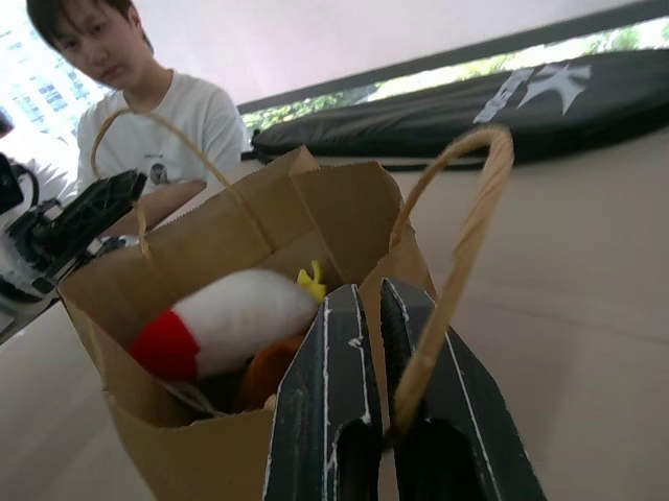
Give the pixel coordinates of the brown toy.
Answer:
[266, 371]

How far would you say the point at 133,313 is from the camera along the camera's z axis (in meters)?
0.301

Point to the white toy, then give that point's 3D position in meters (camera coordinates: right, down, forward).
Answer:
(226,319), at (-0.070, 0.048, 0.282)

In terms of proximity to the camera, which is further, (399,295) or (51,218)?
(51,218)

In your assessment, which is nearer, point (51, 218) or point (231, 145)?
point (51, 218)

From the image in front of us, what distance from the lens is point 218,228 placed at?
323mm

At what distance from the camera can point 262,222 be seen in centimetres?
32.6

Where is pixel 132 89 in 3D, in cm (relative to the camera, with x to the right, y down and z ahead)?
(-41.6, -34.3, 86.6)

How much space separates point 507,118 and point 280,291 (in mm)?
318

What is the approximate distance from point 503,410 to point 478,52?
0.829 m

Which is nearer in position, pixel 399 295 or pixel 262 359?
pixel 399 295

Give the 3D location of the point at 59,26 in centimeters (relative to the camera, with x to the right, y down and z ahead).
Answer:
(-50.9, -42.4, 76.9)

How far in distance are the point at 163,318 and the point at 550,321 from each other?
0.252m

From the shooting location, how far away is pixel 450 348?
6.7 centimetres

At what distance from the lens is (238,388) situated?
0.284 meters

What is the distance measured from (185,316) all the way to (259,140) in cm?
63.1

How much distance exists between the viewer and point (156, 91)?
880 mm

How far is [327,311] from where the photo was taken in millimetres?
78

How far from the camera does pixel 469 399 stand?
60 mm
